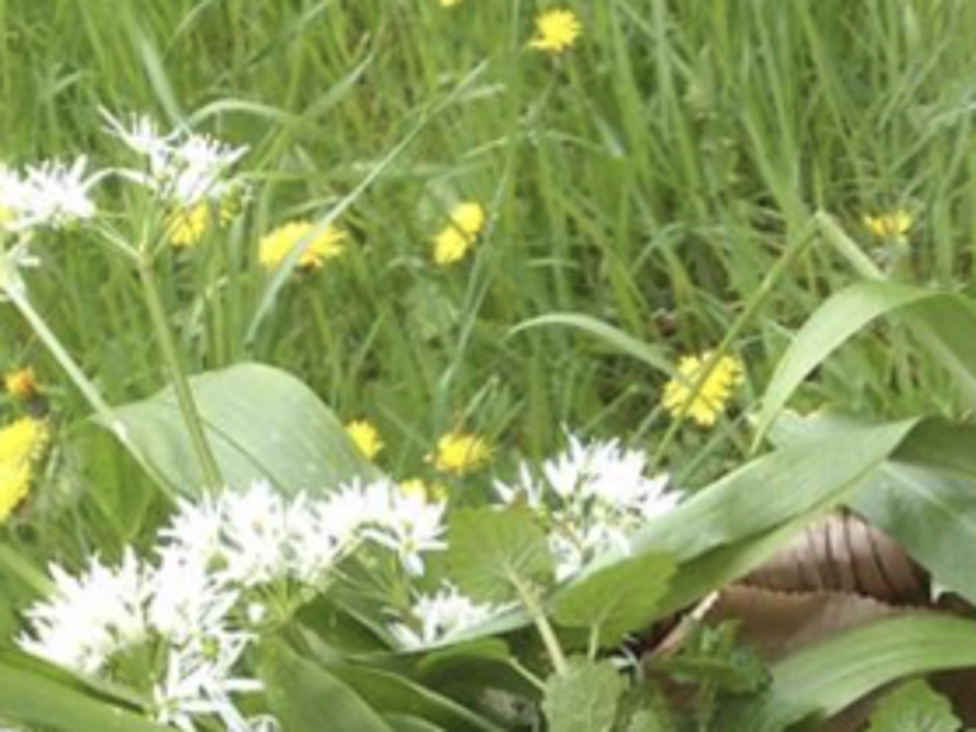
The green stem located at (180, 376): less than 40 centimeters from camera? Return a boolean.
false
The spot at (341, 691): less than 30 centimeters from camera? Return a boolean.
false
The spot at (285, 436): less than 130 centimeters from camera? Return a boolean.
true
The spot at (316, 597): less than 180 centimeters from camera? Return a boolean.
true
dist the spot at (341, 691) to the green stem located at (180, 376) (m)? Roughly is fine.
0.07 meters
